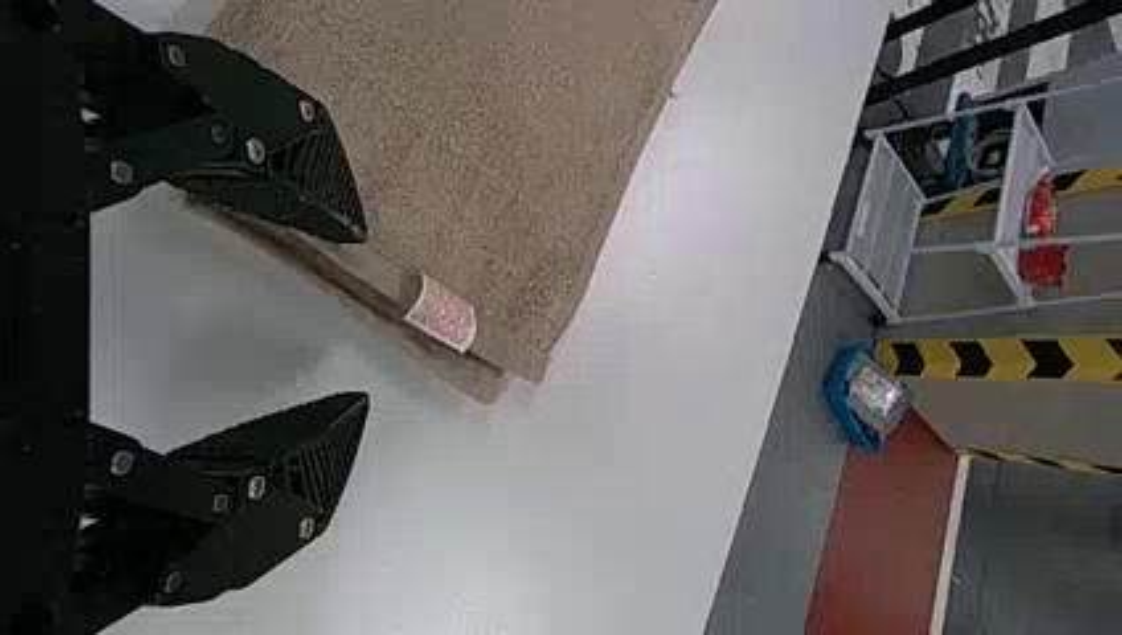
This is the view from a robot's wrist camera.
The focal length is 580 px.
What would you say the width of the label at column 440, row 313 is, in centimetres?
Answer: 1.9 cm
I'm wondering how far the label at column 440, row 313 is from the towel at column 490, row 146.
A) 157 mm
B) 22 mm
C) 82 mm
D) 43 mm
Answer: C)
